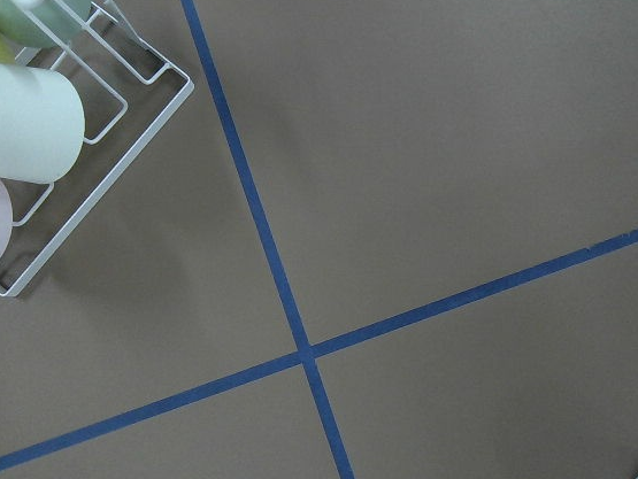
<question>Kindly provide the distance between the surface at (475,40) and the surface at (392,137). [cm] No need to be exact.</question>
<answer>Close to 11 centimeters.</answer>
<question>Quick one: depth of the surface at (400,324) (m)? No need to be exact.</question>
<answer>Depth: 0.41 meters.</answer>
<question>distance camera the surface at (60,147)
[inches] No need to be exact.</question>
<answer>Approximately 13 inches.</answer>
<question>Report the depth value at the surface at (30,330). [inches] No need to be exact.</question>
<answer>I'd say 17 inches.</answer>
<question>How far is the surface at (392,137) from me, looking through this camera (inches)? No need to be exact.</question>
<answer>The surface at (392,137) sits about 17 inches away.</answer>
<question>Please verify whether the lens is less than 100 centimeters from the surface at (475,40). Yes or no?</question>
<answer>Yes.</answer>
